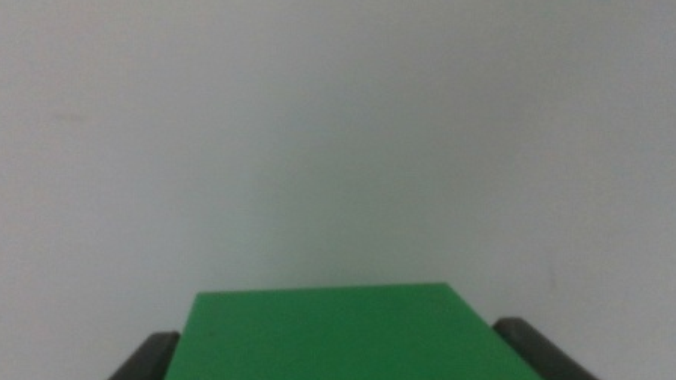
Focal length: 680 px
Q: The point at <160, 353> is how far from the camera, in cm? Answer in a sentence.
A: I'd estimate 10.6cm.
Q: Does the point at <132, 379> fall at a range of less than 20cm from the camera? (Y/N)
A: Y
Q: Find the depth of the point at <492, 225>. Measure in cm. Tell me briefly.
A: Around 15.4cm.
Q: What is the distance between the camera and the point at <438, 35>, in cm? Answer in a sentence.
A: I'd estimate 14.7cm.
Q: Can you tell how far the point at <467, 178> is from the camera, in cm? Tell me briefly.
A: Somewhere near 15.2cm.
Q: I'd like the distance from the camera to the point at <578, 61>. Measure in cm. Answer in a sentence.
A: I'd estimate 15.1cm.
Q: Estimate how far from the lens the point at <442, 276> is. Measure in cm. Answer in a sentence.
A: The depth is 15.5cm.
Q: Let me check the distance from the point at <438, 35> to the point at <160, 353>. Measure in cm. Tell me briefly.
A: Around 8.6cm.
